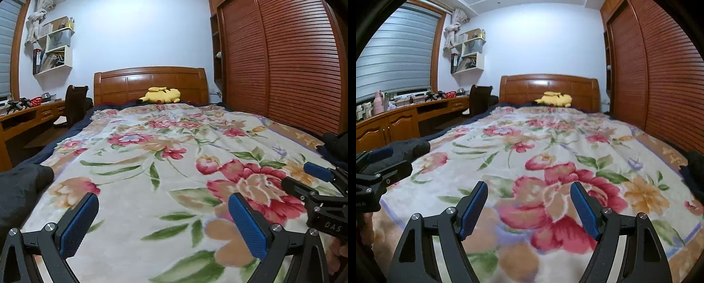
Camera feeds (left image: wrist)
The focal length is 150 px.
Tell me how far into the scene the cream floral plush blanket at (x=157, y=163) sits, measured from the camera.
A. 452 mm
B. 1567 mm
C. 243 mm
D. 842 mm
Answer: A
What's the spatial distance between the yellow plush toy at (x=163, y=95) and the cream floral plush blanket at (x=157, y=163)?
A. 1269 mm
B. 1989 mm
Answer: A
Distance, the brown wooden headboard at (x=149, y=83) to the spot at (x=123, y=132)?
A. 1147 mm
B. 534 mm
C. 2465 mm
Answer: A
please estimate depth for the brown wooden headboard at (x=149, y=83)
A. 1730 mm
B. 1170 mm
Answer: A
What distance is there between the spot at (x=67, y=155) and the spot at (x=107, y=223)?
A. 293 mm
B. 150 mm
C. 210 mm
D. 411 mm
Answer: D
